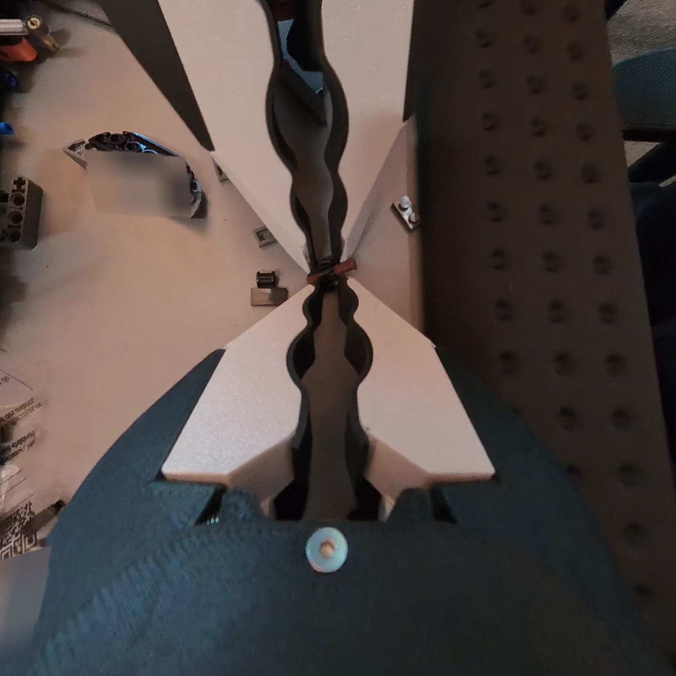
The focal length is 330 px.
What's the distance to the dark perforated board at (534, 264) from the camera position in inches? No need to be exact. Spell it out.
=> Six inches
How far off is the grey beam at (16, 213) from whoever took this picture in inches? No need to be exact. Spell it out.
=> Five inches
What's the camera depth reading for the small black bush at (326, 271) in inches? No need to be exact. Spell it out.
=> Six inches
